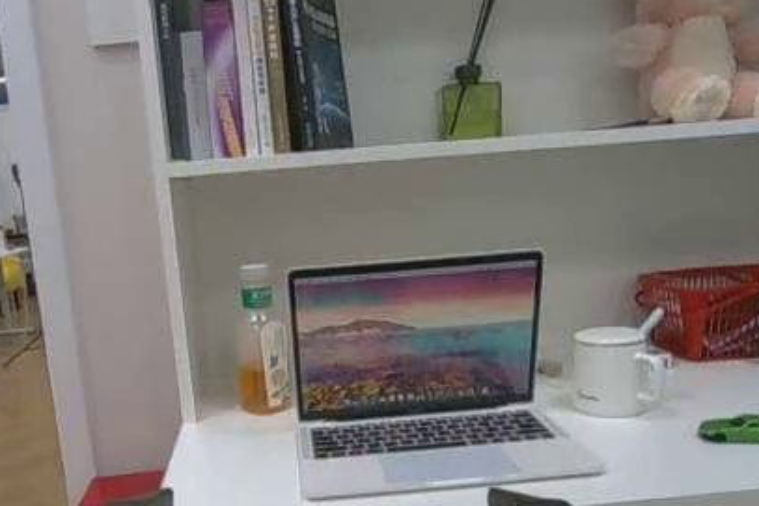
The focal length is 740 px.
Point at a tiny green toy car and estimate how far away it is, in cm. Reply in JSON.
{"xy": [746, 428], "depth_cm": 78.4}
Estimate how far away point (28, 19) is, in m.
1.10
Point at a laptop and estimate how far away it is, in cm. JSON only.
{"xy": [414, 353], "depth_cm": 89.7}
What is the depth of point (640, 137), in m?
0.88
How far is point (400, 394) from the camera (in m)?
0.92
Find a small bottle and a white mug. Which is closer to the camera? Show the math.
Small bottle: at (265, 391), depth ~ 99.9 cm
White mug: at (618, 372), depth ~ 87.7 cm
Compare the depths: 87.7 < 99.9
Answer: white mug
